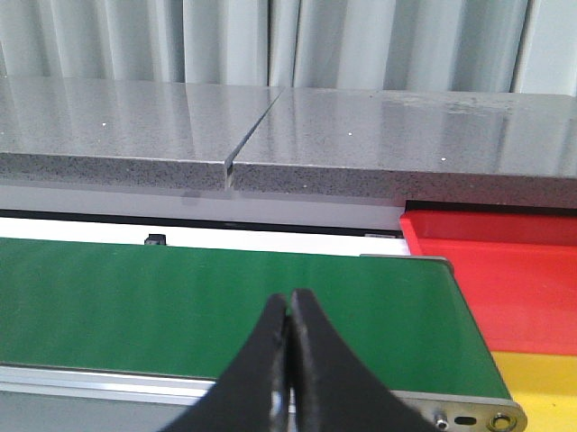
tool tip to the yellow tray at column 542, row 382, distance please
=> Around 12.1 inches
